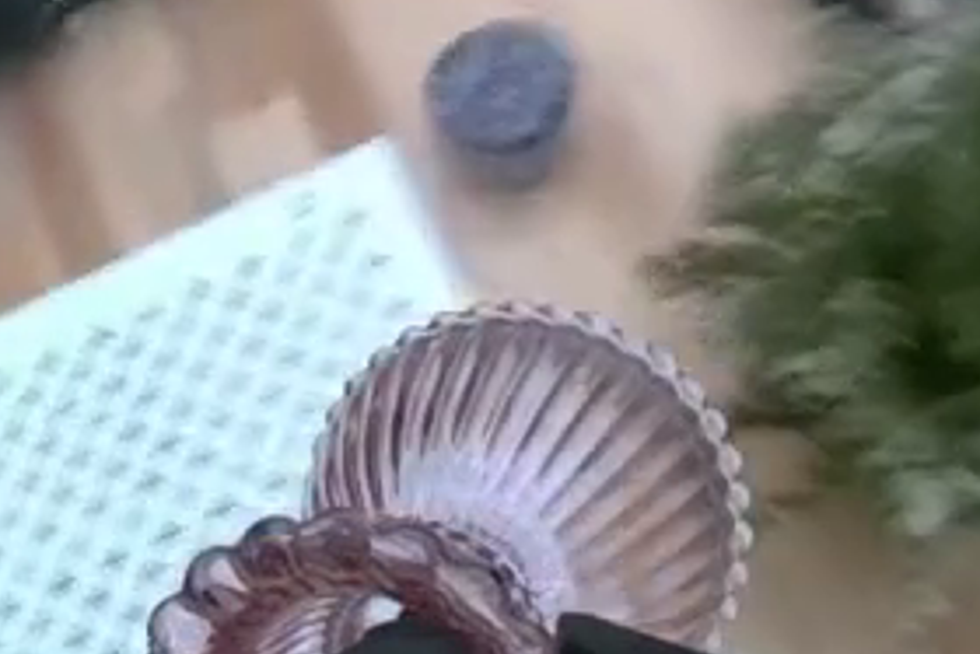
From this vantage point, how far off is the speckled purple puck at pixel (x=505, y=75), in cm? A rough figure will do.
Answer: 47
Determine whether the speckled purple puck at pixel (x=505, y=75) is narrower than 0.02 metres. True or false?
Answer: False.
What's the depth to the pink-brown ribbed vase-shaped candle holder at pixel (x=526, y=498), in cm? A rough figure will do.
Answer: 13
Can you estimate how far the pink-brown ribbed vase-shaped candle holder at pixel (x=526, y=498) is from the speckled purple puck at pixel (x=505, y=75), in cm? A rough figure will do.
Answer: 38
